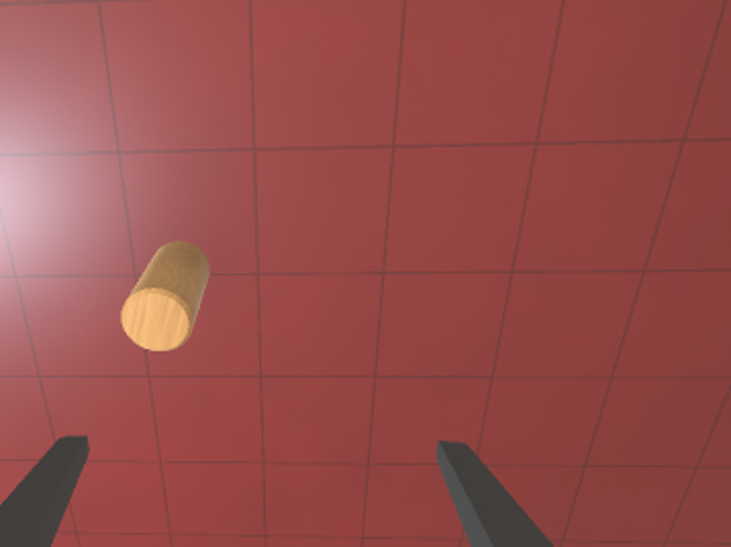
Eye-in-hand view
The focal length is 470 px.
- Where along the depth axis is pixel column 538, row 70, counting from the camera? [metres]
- 0.195 metres
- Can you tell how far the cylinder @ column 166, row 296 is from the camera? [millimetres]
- 153 millimetres
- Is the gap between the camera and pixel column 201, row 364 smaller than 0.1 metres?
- No
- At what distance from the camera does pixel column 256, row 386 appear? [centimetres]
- 23.4 centimetres
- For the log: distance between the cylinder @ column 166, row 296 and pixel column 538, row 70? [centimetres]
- 16.3 centimetres
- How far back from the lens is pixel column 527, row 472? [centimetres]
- 28.6 centimetres
